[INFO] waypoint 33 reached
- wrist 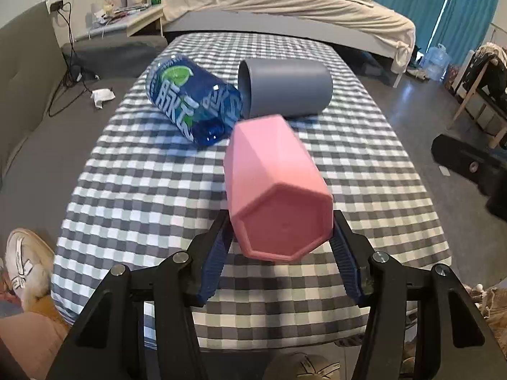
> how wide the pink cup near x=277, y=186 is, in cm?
4.7 cm
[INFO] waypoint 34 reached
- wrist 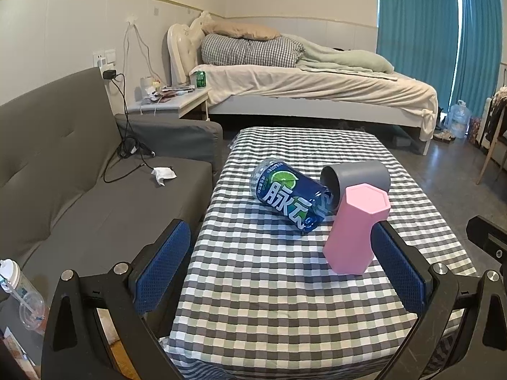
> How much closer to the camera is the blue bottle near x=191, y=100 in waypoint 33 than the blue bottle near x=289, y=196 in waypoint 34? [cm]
10.4 cm
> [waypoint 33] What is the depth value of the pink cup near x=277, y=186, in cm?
9.2 cm
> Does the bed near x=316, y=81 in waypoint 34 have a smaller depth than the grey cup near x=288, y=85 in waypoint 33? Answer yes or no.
no
